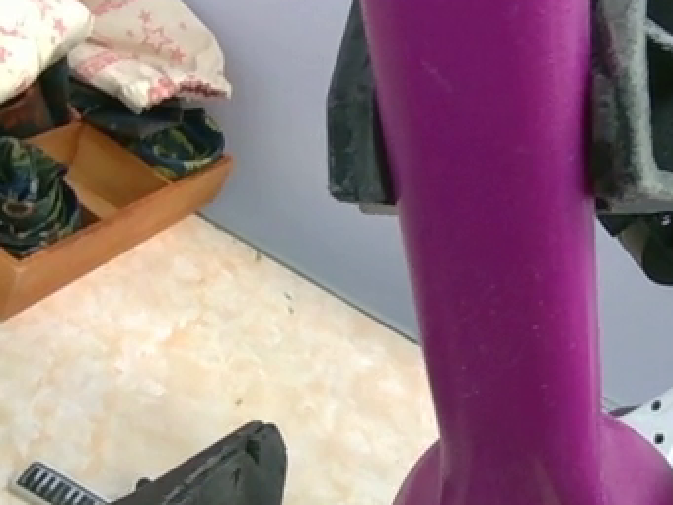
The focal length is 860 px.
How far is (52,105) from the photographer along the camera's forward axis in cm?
70.6

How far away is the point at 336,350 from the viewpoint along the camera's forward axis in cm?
72.4

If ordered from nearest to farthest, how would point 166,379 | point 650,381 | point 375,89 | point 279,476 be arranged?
point 375,89
point 279,476
point 166,379
point 650,381

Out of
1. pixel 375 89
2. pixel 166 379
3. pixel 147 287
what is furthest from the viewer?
pixel 147 287

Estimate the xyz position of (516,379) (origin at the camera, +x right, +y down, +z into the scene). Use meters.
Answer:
(0.023, 0.016, 0.106)

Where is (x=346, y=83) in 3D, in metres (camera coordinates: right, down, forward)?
(0.002, -0.019, 0.099)

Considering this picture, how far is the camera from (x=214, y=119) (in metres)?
0.832

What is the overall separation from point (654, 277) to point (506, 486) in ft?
0.656

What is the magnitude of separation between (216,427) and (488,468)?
508 mm

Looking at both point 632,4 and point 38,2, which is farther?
point 38,2

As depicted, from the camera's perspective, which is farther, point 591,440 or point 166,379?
point 166,379

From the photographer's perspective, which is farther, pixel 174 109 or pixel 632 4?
pixel 174 109

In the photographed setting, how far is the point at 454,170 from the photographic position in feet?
0.307

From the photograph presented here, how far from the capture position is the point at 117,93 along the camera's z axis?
0.733 metres

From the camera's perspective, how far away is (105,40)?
0.766 m

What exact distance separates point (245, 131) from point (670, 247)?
59.9cm

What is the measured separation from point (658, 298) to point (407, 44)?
750mm

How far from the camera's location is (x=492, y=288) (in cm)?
10.0

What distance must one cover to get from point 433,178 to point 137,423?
51.7cm

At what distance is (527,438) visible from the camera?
4.37 inches

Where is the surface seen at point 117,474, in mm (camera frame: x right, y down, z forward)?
(-131, 136, 540)

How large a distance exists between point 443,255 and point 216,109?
747 millimetres

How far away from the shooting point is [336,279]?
2.630 feet
